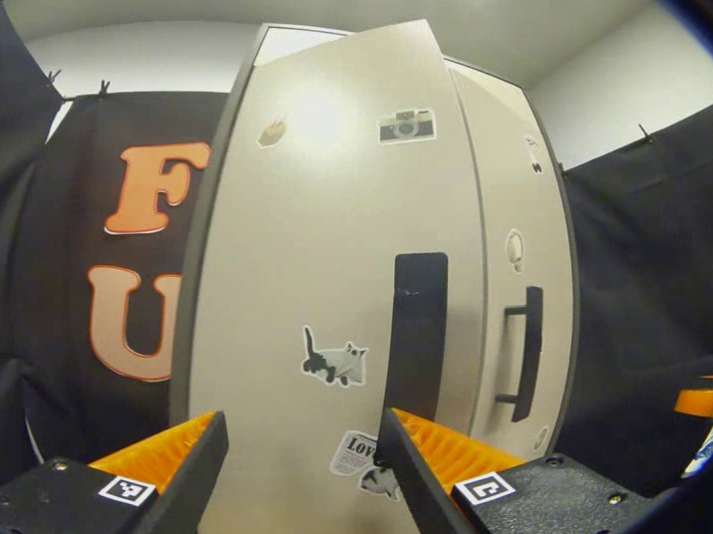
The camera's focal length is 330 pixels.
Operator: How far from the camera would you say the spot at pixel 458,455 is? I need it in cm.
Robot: 10 cm
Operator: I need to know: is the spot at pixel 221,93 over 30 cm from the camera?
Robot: yes
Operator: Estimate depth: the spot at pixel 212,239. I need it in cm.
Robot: 29 cm
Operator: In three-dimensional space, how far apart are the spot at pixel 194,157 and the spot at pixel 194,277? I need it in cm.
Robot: 66 cm
